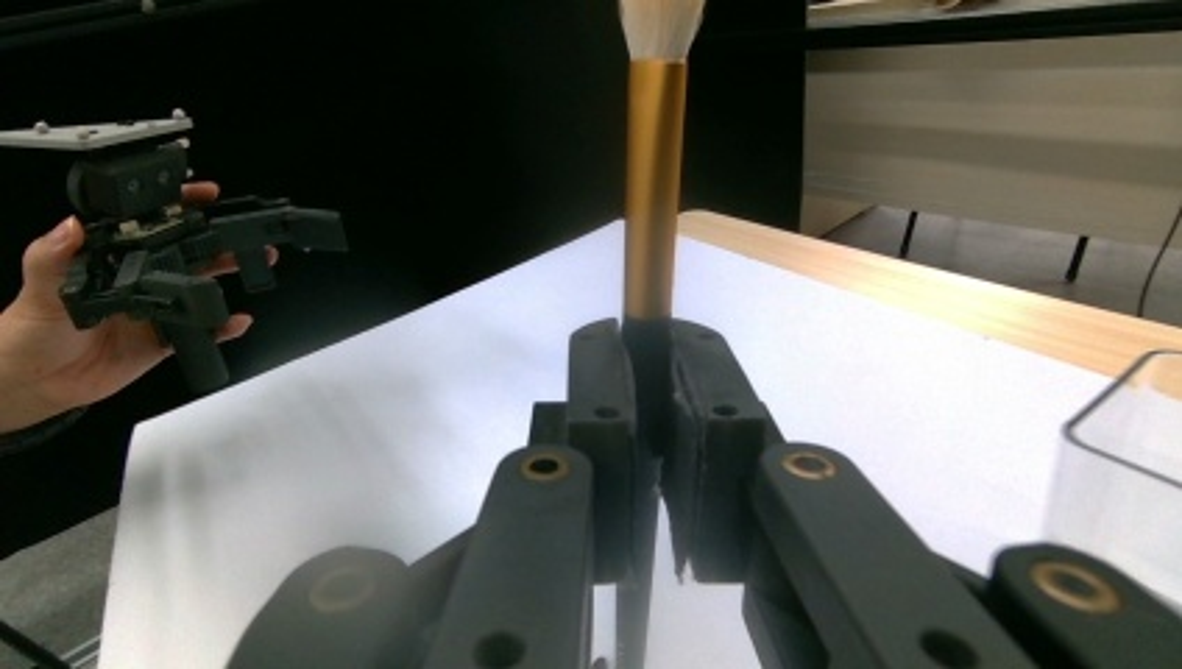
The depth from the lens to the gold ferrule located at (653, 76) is 7 centimetres.
